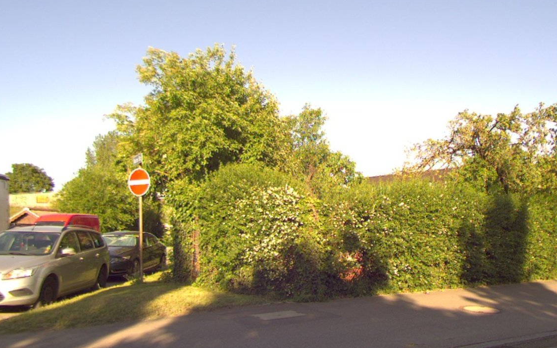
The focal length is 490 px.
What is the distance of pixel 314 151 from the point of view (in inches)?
738

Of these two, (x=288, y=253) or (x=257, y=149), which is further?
(x=257, y=149)

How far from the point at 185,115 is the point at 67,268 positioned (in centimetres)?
496

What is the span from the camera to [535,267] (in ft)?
39.2

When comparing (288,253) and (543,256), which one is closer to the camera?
(288,253)

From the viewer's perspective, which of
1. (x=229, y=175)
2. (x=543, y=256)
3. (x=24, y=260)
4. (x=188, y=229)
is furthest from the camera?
(x=543, y=256)

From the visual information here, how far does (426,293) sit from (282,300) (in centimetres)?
280

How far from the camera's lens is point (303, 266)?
899cm

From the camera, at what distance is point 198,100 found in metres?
13.3

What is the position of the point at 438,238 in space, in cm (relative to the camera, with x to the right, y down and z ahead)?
(348, 135, 1032)

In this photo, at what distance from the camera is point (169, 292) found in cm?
883

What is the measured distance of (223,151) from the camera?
1319 cm

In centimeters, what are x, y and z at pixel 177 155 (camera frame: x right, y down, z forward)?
(-256, -44, 1262)

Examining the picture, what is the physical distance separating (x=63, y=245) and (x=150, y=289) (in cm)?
216

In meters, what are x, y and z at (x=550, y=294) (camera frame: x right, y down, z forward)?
(5.25, 2.22, 9.04)

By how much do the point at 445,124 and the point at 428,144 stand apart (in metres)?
0.84

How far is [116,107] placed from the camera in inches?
592

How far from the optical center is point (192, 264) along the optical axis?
11.4 m

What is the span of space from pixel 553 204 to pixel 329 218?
678 centimetres

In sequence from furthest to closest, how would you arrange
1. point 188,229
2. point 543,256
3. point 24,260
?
point 543,256 > point 188,229 > point 24,260

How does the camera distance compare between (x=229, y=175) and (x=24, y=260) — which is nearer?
(x=24, y=260)

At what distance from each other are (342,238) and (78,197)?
31.5 m

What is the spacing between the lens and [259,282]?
9.43m
